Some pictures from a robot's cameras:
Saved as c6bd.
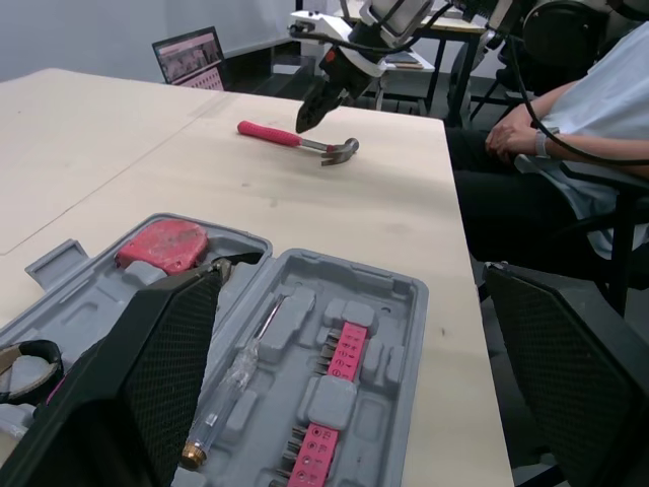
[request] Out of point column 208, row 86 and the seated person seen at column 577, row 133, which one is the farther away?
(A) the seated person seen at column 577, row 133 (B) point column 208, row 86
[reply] B
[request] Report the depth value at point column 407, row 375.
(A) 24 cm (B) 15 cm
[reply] A
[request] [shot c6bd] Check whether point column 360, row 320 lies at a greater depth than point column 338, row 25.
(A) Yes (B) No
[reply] B
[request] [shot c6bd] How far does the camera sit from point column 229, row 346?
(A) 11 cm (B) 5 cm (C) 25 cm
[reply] C
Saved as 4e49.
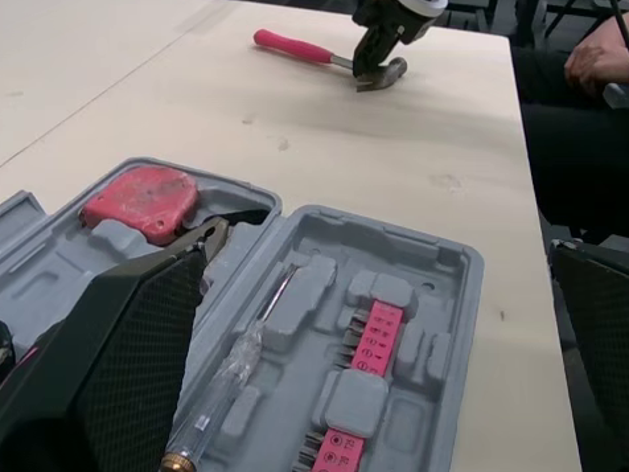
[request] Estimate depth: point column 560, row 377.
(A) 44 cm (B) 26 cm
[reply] B
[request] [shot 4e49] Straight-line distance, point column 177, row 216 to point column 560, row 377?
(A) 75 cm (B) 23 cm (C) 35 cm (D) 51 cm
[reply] B
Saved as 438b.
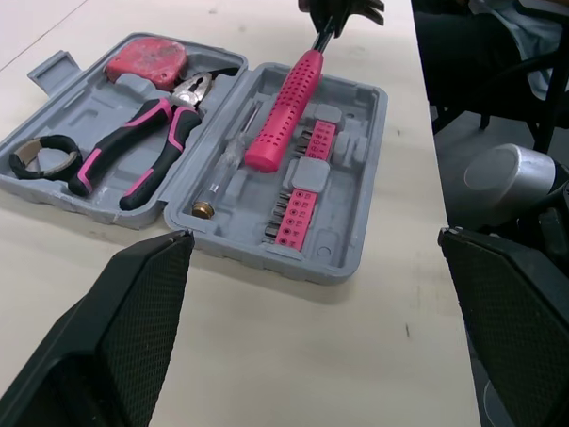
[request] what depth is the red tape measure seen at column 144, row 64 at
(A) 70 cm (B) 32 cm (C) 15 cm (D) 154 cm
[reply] B
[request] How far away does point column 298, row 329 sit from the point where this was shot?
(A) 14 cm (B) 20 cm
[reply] B
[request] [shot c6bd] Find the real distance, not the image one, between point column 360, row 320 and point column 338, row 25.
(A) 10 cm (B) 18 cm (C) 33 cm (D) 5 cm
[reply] C
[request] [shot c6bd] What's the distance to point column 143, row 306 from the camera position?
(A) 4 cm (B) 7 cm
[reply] B
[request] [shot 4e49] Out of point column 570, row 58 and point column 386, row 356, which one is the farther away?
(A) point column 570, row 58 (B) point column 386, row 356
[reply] A
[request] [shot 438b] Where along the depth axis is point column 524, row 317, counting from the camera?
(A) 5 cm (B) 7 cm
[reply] B
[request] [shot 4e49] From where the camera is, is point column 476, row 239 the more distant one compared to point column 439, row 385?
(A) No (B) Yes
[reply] B
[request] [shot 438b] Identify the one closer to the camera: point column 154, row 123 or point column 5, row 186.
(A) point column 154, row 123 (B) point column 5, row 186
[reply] B
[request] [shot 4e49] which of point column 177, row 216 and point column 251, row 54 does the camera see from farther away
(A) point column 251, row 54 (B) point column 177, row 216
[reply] A
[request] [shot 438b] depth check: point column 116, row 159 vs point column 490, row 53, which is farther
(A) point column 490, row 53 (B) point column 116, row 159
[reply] A
